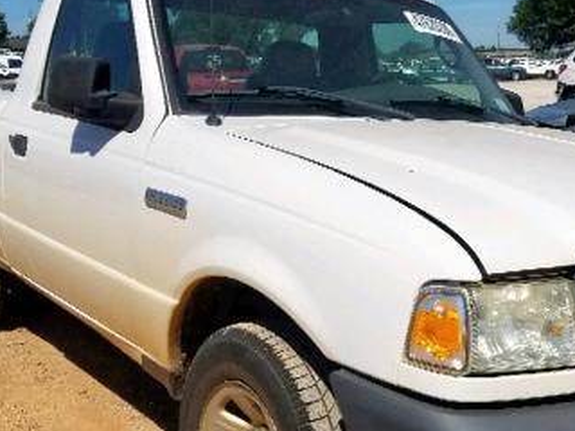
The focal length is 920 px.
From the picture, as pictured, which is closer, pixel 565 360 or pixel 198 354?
pixel 565 360

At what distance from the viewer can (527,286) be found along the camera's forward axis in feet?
6.61

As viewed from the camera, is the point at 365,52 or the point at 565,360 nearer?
the point at 565,360

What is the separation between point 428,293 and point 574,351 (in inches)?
14.2

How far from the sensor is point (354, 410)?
2091 millimetres

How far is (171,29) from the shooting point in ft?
10.5

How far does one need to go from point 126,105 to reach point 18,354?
212 cm

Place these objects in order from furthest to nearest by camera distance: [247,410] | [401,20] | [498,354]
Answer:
1. [401,20]
2. [247,410]
3. [498,354]

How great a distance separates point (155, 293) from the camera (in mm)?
2948

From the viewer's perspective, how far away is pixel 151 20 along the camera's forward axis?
3221 millimetres

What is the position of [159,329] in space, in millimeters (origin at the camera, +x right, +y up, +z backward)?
(-406, -366, -2986)

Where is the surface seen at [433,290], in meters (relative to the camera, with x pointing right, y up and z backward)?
(0.32, -0.16, -1.99)

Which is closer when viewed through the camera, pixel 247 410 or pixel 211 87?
pixel 247 410

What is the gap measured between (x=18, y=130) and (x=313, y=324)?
216 cm

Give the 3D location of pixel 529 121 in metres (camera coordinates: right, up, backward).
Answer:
(0.98, 0.38, -3.66)

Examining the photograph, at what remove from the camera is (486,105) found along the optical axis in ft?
12.1

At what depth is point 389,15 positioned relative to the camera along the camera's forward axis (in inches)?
147

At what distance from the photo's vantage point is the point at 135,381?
14.3ft

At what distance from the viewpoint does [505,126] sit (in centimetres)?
333

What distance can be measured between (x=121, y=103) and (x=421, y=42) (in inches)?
50.9

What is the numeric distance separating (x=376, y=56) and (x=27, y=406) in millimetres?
2133

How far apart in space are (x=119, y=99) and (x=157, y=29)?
0.28m

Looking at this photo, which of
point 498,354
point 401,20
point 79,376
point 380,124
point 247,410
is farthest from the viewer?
point 79,376
